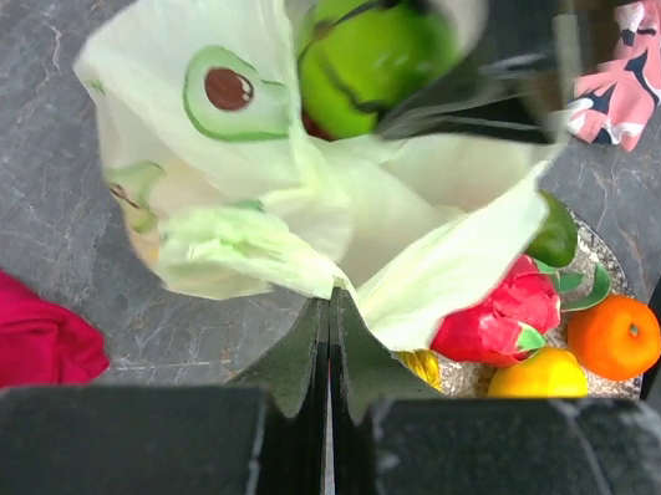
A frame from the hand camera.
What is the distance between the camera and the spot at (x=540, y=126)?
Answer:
0.190 meters.
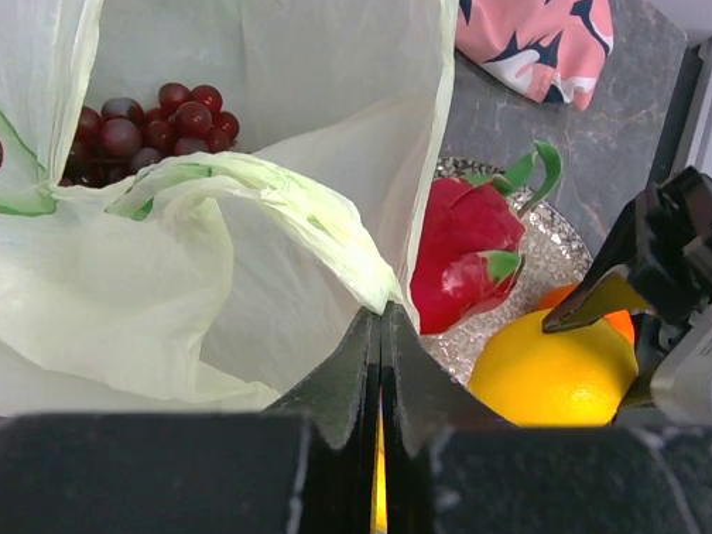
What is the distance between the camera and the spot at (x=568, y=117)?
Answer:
0.500 meters.
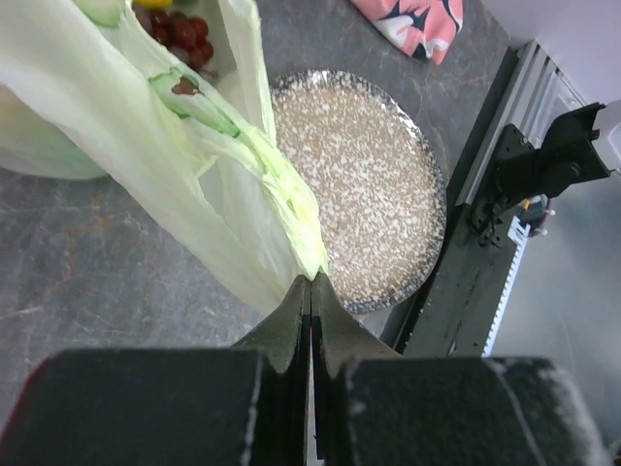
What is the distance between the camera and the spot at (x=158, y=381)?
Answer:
0.032 meters.
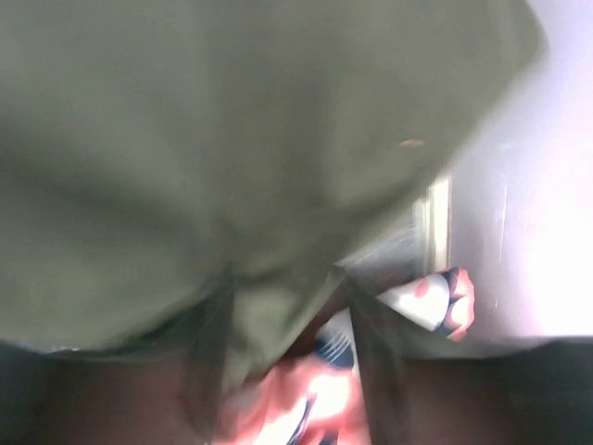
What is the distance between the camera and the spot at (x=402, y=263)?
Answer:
0.209 meters.
